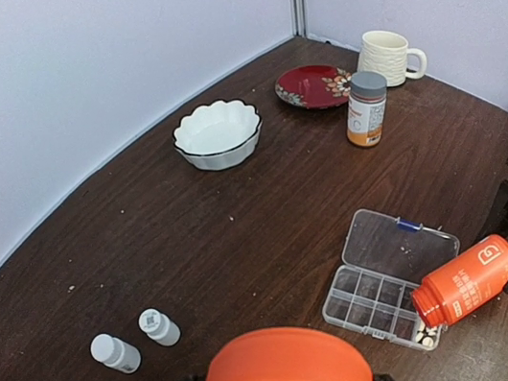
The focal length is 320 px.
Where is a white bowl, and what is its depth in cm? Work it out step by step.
Position in the image: (216, 137)
Endpoints: (175, 148), (261, 123)
Size in pixels = √((261 − 175)² + (148 − 123)²) = 90 px
Physical size ≈ 13.5 cm
Distance from the camera = focal length × physical size ÷ size in pixels = 320 × 13.5 ÷ 90 = 48.0 cm
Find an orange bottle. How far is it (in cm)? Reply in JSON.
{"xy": [476, 276], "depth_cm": 24.6}
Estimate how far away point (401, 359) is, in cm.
30.1
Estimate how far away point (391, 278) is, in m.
0.340
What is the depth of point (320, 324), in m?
0.333
